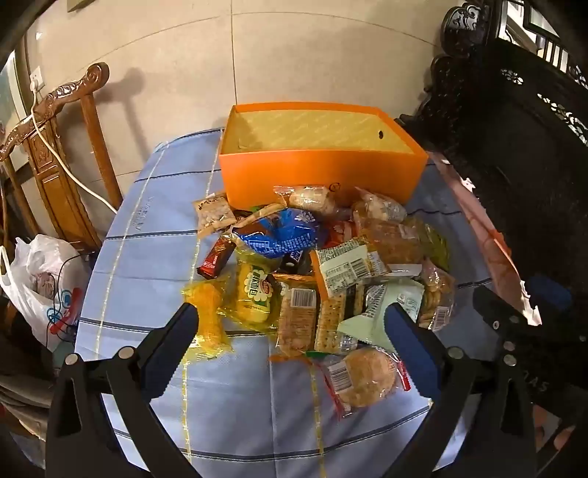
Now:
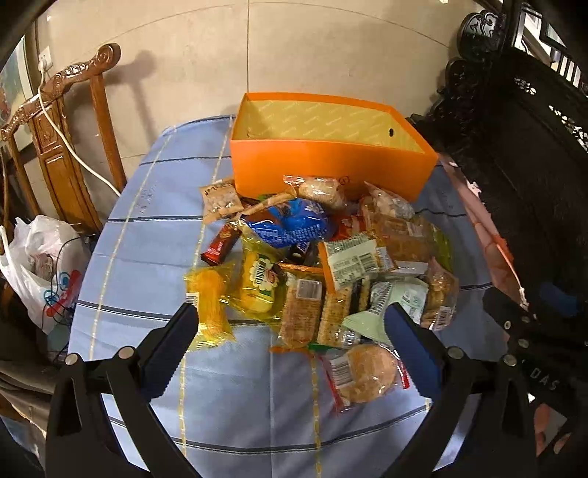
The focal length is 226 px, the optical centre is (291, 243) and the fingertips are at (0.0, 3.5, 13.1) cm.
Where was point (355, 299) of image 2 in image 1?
[349, 305]
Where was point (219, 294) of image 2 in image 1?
[216, 307]
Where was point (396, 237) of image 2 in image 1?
[388, 241]
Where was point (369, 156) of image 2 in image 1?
[359, 161]
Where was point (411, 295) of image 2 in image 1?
[405, 297]
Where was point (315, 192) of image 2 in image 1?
[305, 201]
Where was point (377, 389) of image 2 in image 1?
[378, 393]
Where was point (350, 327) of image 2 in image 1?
[347, 332]
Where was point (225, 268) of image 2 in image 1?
[220, 281]
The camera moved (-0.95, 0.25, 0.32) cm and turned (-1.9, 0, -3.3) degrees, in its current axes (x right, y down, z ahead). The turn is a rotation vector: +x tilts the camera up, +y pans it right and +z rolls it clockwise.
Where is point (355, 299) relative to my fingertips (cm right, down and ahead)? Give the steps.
In image 1: (349, 305)
Lens distortion: small
Corrected for the turn = (349, 305) rotated by (1.9, 0, 3.3) degrees = (345, 300)
Shift in x = 345 - 355 = -10 px
Pixels from centre = 345 - 291 = 54 px
Depth = (focal length * move right - pixels from centre * move ahead) / shift = (226 * (-0.95) - 54 * 0.32) / (-10) = (-214.7 - 17.28) / (-10) = -231.98 / (-10) = 23.2 cm
Right of the camera ~ 6.9 cm
Down from the camera ~ 6.1 cm
Offset = (right, down, depth) - fingertips = (6.9, 6.1, 23.2) - (0.0, 3.5, 13.1) = (6.9, 2.6, 10.1) cm
Is that point where the fingertips would close? no
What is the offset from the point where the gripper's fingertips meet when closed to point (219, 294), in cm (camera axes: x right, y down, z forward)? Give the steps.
In image 1: (216, 307)
Lens distortion: small
Corrected for the turn = (216, 307) rotated by (1.9, 0, 3.3) degrees = (213, 295)
Shift in x = 213 - 219 = -6 px, too small to triangulate
Depth by eye ~ 24.0 cm
Right of the camera ~ -8.0 cm
Down from the camera ~ 5.8 cm
Offset = (right, down, depth) - fingertips = (-8.0, 5.8, 24.0) - (0.0, 3.5, 13.1) = (-8.0, 2.3, 10.9) cm
Is that point where the fingertips would close? no
